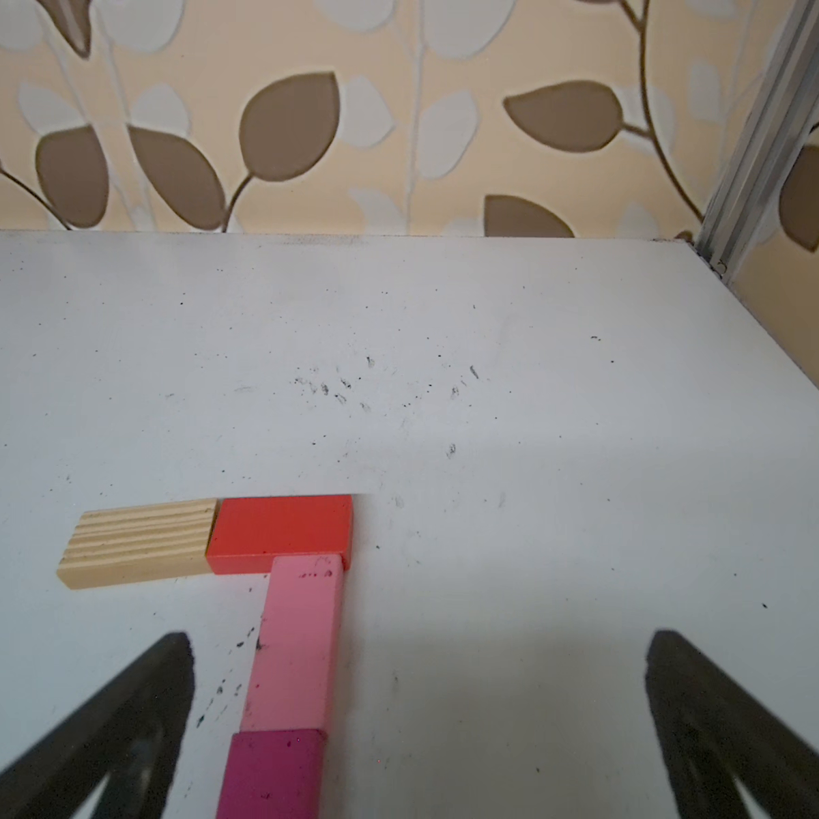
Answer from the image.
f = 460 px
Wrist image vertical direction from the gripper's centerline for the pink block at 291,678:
down
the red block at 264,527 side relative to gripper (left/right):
left
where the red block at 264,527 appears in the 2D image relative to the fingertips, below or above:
above
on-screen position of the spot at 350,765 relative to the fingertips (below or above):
below
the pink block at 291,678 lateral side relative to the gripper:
left
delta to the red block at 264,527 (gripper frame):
left: 7.1 cm, down: 5.8 cm, forward: 10.6 cm
